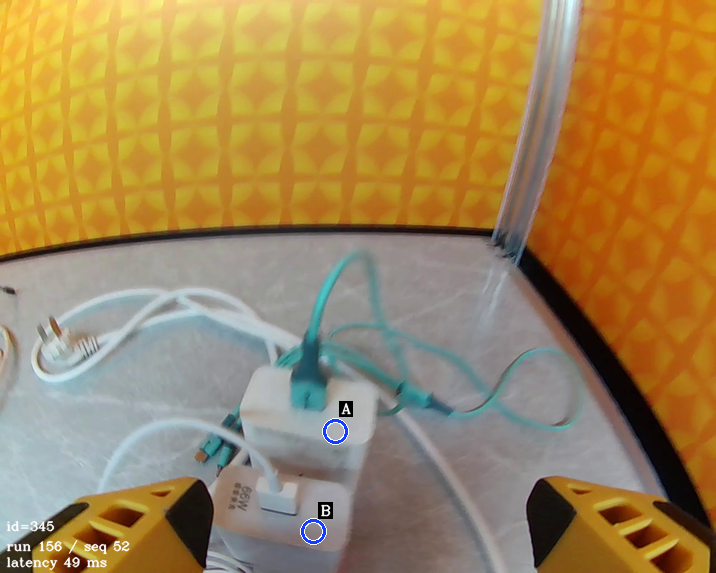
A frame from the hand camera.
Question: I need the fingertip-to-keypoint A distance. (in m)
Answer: 0.052

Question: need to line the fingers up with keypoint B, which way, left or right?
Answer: left

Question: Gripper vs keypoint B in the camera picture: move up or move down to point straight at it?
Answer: down

